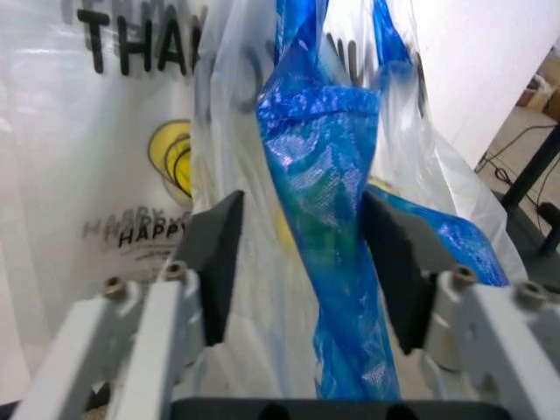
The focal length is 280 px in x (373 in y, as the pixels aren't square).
> Depth of the blue strip at 319,219 from the viewer? (in mm) A rough figure will do. Format: JSON
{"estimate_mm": 134}
> Which is nearer to us in this shot, the spot at pixel 31,254 or the spot at pixel 143,227? Format: JSON
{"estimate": "spot at pixel 31,254"}
> Say how much deeper the spot at pixel 24,285 sits than the spot at pixel 23,126. (in mm) A rough figure will do. Format: JSON
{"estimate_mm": 41}
> the depth at the spot at pixel 34,346? (in mm) A rough figure will do. Format: JSON
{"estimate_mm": 254}
> Distance of the spot at pixel 90,143 from the lens? (in mm) A rough figure will do. Format: JSON
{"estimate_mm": 217}
> i need the depth for the spot at pixel 88,168
(in mm) A rough figure will do. Format: JSON
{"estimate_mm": 223}
> Find the real distance, not the image one, between the blue strip at 319,219 and the spot at pixel 24,285. (in mm) A rough figure will do. Format: JSON
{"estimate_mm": 256}
